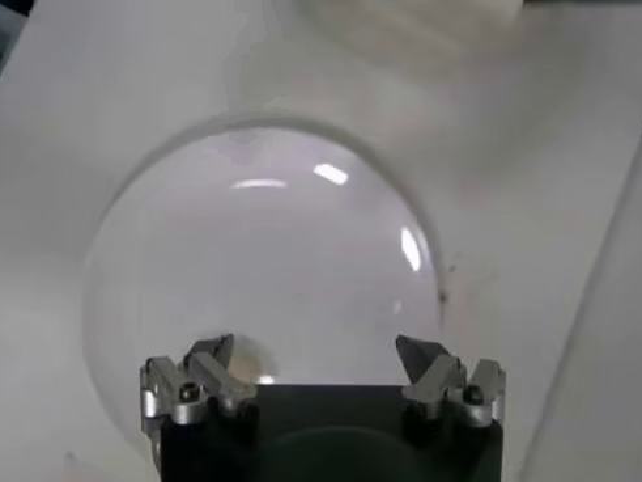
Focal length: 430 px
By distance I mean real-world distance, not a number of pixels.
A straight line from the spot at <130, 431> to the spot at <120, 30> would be 35.5 cm long.
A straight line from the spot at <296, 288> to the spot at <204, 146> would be 15.1 cm long.
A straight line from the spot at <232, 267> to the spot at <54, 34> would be 25.5 cm long.
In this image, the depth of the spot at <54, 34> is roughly 35.8 cm.
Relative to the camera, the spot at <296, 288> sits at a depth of 39.7 cm.
